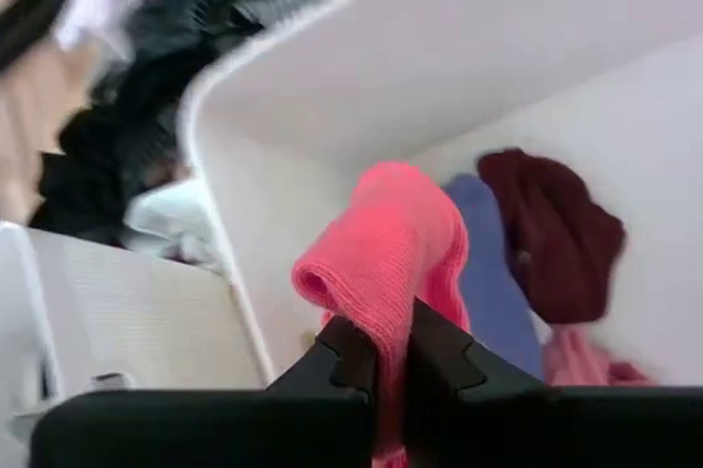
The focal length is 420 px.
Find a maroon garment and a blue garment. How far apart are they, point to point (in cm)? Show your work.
Maroon garment: pixel (565, 235), depth ≈ 28.6 cm
Blue garment: pixel (490, 291), depth ≈ 26.5 cm
Difference across the image ≈ 6.9 cm
Depth difference = 28.6 - 26.5 = 2.1 cm
Distance = √(difference across the image² + depth difference²) = √(6.9² + 2.1²) = 7.2 cm
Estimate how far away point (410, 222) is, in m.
0.097
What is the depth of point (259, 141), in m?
0.200
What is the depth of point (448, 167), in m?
0.340
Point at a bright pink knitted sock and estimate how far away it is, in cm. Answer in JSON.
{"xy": [385, 255], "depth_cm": 8.8}
